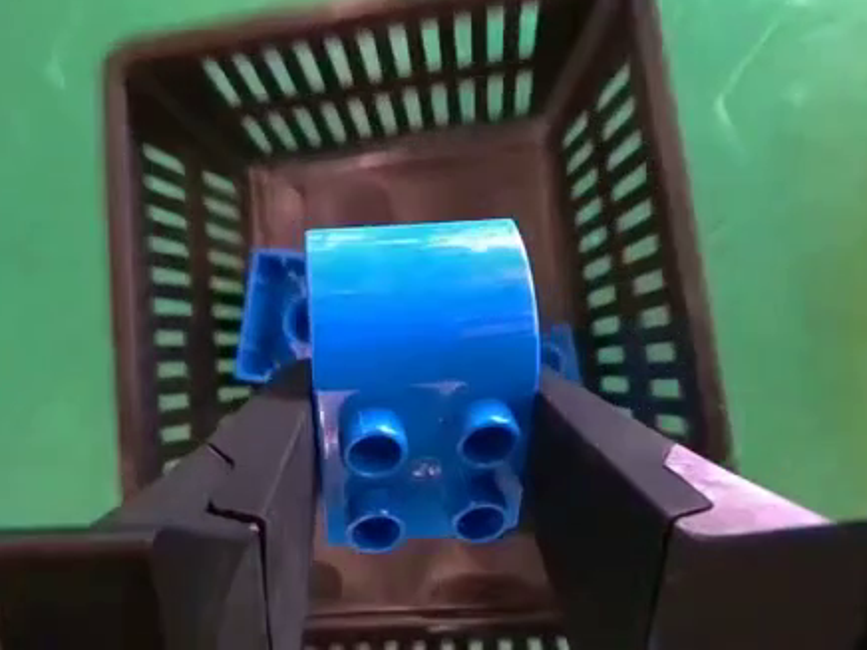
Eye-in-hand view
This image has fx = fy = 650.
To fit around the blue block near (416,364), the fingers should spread 3.0 centimeters.
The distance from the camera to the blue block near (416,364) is 8.5 centimeters.
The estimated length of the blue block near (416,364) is 4.6 centimeters.
